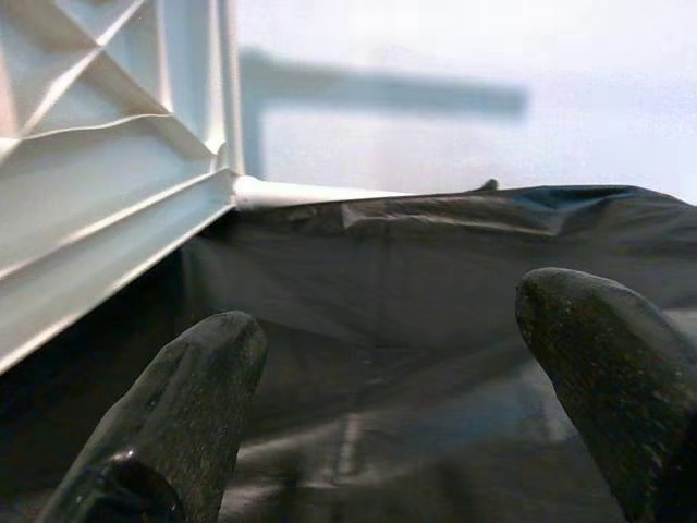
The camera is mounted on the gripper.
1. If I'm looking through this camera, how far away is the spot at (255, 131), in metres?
~0.706 m
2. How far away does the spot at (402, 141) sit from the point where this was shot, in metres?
~0.675 m
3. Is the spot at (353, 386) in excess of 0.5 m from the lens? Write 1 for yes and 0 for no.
0
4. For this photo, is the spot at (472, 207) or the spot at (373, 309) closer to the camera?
the spot at (373, 309)
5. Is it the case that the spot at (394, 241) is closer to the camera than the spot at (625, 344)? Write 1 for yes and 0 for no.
0
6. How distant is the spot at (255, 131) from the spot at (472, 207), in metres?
~0.395 m
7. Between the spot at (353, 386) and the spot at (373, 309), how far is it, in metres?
~0.096 m
